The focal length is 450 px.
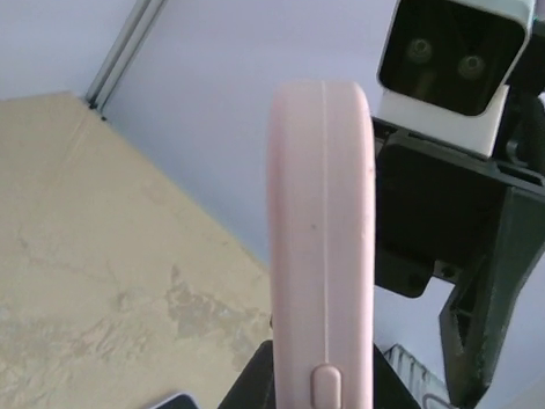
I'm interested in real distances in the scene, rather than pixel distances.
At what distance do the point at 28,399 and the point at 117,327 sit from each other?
120 millimetres

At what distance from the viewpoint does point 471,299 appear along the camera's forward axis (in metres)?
0.168

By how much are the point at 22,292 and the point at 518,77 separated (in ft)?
1.642

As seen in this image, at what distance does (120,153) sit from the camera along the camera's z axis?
762 mm

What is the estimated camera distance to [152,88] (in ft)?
2.714

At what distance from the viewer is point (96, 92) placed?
0.844 metres

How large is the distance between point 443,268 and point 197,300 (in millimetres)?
478

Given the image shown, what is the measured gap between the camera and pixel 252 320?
0.668 metres

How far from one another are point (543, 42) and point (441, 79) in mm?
34

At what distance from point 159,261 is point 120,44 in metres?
0.400

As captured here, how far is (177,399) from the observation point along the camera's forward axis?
490 millimetres

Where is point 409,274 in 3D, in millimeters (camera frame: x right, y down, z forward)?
(60, 31, 195)

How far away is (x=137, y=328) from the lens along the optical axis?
1.767 feet

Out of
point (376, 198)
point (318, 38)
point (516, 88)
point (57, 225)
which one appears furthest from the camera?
point (318, 38)

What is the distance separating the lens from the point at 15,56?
641 mm

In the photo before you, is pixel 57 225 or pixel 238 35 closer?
pixel 57 225

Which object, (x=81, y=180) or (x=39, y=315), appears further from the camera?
(x=81, y=180)

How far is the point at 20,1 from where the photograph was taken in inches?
22.85

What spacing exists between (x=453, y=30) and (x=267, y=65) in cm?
63.5

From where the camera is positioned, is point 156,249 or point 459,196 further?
point 156,249

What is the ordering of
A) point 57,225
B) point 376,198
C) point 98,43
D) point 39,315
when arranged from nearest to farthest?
point 376,198, point 39,315, point 57,225, point 98,43

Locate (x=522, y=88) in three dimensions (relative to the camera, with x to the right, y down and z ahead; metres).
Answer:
(0.090, -0.042, 0.155)

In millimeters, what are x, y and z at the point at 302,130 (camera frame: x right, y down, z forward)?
(3, -8, 50)
